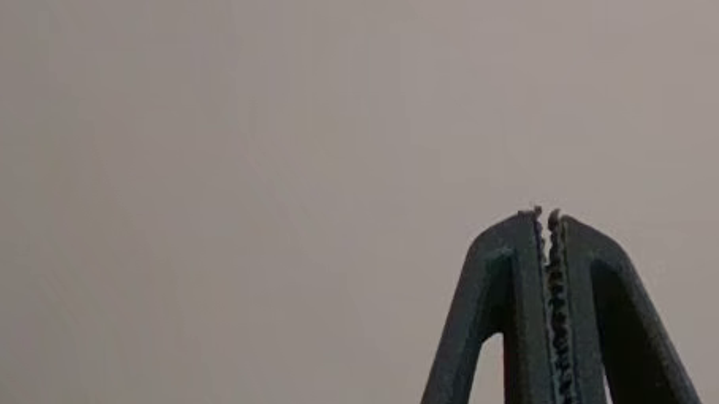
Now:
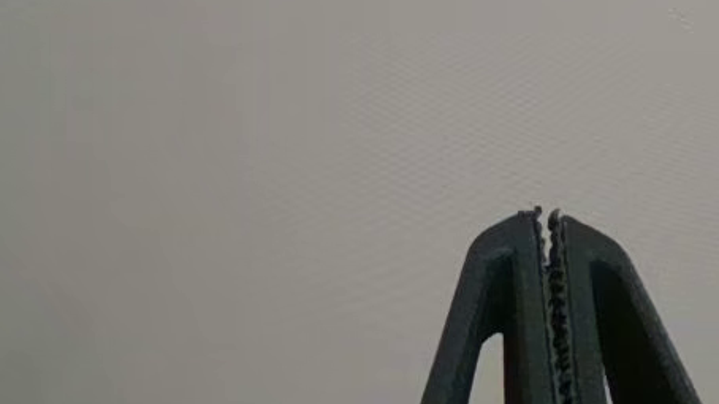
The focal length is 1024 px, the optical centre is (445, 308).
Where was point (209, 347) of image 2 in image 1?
[226, 284]
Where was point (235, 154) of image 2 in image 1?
[251, 97]
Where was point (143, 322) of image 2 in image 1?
[164, 259]
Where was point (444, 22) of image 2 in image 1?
out of view
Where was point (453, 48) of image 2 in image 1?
out of view
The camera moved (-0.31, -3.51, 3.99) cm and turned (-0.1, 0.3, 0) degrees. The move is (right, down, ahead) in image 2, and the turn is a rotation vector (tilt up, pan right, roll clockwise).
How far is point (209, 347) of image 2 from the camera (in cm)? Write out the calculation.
Same point in image 1: (226, 284)
Lens distortion: small
With the camera's turn undone = (226, 284) rotated by (0.1, -0.3, 0) degrees = (220, 282)
Parallax in y = 282 - 347 = -65 px
Pixels from centre = 282 - 308 = -26 px
Depth = (focal length × move down - pixels from centre × move ahead) / parallax = (1024 × (-3.51) - (-26) × 3.99) / (-65) = (-3594.24 - (-103.74)) / (-65) = -3490.5 / (-65) = 53.7 cm
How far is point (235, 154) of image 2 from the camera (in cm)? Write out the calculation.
Same point in image 1: (251, 97)
Lens distortion: small
With the camera's turn undone = (251, 97) rotated by (0.1, -0.3, 0) degrees = (245, 95)
Parallax in y = 95 - 154 = -59 px
Pixels from centre = 95 - 308 = -213 px
Depth = (focal length × move down - pixels from centre × move ahead) / parallax = (1024 × (-3.51) - (-213) × 3.99) / (-59) = (-3594.24 - (-849.87)) / (-59) = -2744.37 / (-59) = 46.5 cm
